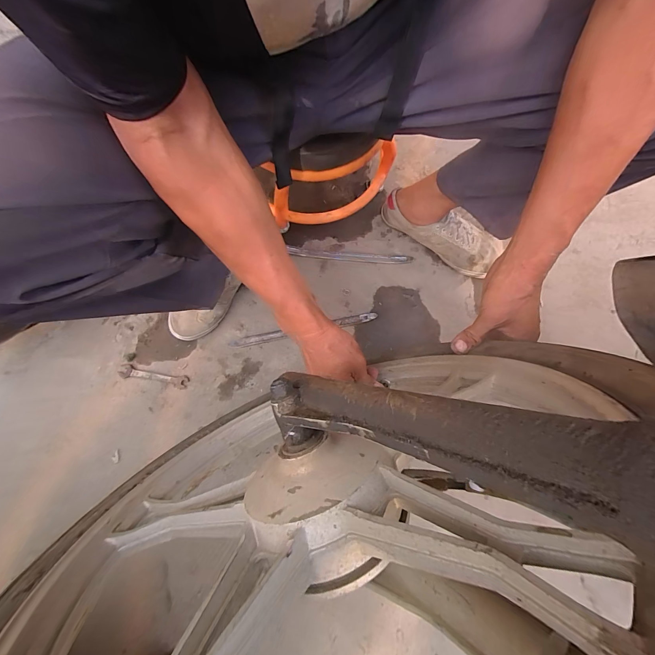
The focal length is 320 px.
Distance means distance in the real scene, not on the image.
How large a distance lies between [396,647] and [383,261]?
690 millimetres

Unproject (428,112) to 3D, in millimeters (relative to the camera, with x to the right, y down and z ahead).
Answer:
(116, -249, 362)

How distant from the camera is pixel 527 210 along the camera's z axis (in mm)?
339

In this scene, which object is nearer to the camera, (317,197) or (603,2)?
(603,2)

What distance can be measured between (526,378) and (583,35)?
298 millimetres

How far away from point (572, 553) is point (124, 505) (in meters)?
0.380

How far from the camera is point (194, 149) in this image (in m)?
0.271

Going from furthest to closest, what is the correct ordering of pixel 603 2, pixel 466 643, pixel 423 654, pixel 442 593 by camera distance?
pixel 423 654
pixel 603 2
pixel 442 593
pixel 466 643

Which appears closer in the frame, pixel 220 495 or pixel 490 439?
pixel 490 439

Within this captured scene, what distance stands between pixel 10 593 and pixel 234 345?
0.419 meters

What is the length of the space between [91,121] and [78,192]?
0.061 meters

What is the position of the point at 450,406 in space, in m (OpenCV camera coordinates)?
(0.058, 0.037, 0.150)

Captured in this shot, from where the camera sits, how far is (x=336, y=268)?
2.187 feet

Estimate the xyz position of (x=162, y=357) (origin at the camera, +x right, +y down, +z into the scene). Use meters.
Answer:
(-0.323, 0.058, 0.614)

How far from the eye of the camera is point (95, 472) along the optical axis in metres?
0.560

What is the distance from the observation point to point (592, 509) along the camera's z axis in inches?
3.67

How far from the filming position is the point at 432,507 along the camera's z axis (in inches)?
8.26

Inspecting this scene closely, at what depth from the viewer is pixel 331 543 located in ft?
0.698

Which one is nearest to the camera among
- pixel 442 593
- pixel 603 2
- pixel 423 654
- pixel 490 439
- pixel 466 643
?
pixel 490 439

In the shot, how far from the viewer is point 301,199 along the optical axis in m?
0.702

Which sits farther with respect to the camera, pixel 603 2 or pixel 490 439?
pixel 603 2

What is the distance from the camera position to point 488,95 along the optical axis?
0.325 m
